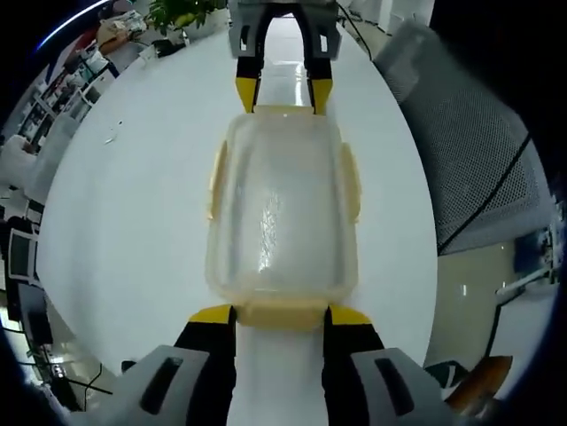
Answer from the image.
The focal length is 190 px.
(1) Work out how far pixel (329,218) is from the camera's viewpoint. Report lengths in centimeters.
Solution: Looks like 15.6 centimeters.
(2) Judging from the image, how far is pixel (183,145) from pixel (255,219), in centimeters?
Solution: roughly 16.7 centimeters
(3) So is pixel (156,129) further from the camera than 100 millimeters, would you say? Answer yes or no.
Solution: yes
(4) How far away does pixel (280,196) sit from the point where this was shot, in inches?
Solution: Estimated at 6.3 inches.
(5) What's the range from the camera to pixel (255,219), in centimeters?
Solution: It's about 15.8 centimeters away.
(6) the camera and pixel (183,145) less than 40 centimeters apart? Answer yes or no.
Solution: yes
